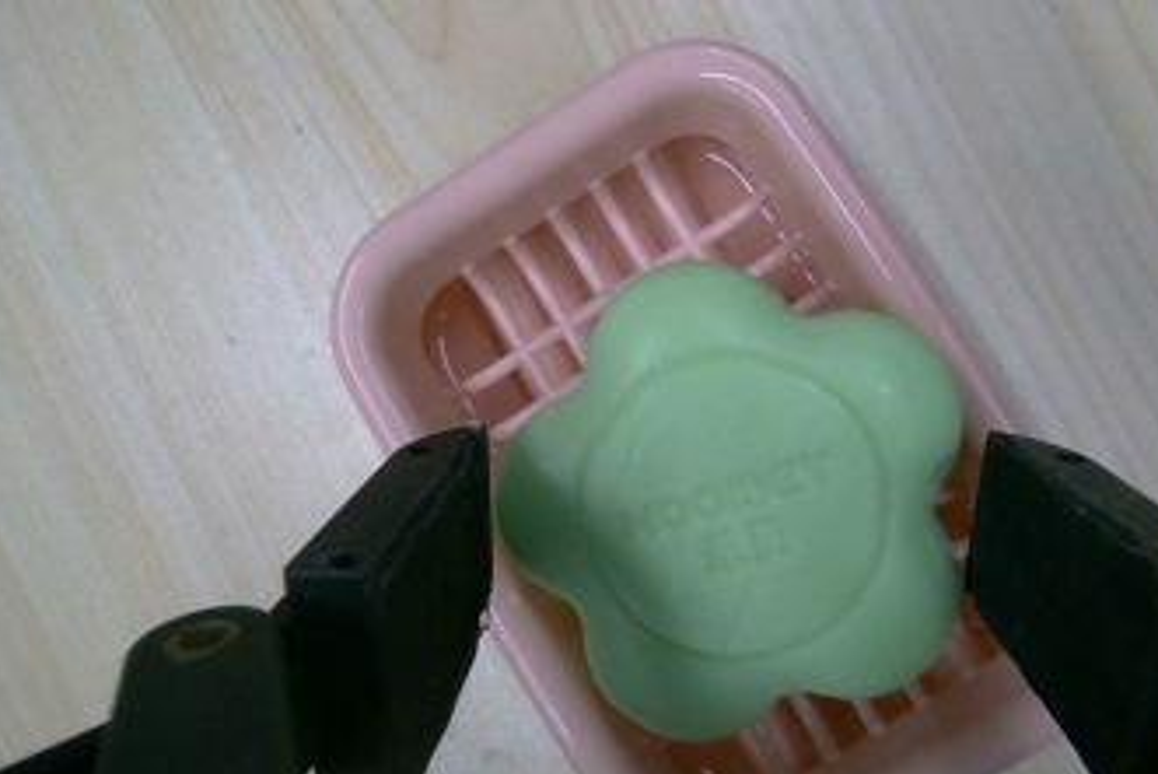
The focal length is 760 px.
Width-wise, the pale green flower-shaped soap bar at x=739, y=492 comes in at 2.2 inches.
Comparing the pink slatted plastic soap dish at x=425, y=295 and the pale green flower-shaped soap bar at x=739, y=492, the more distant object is the pink slatted plastic soap dish.
